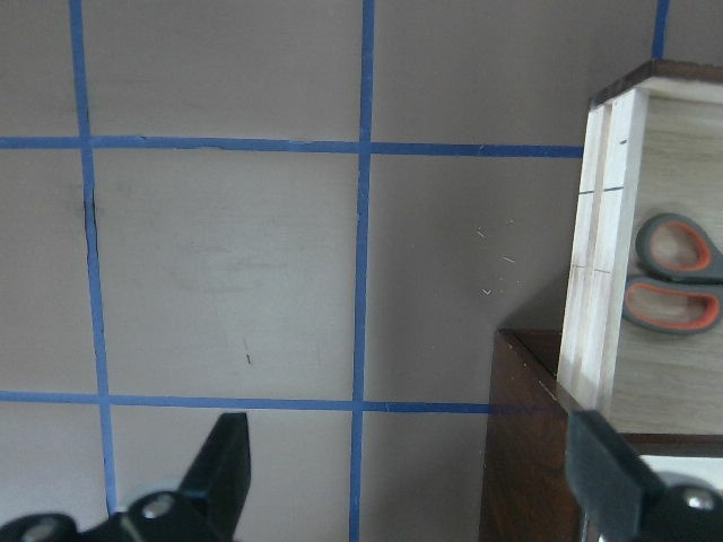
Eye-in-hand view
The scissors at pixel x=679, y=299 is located 30 cm from the end effector's fingertips.
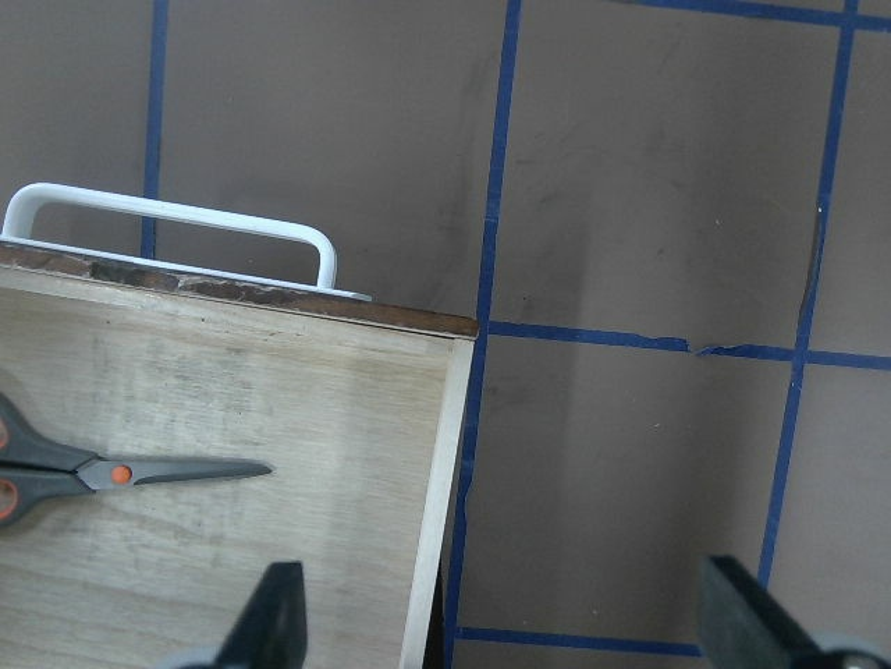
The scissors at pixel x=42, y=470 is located 29 cm from the end effector's fingertips.
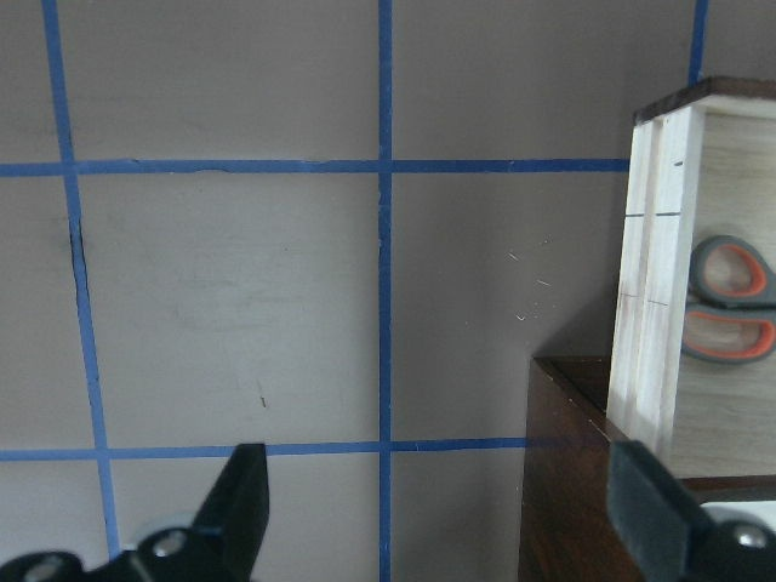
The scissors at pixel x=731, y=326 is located 31 cm from the end effector's fingertips.
